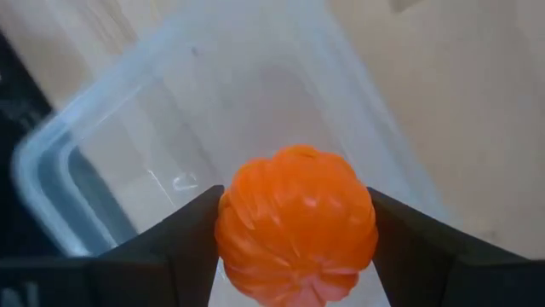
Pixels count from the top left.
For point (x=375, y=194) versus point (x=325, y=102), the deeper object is point (x=325, y=102).
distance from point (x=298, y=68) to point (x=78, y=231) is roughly 21.6 cm
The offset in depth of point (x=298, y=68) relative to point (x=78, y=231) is -6.2 cm.
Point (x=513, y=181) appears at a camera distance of 15.8 cm.
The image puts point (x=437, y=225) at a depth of 7.1 cm.
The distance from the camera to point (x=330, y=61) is 16.0 cm.
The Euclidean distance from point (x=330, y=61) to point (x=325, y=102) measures 2.3 cm.
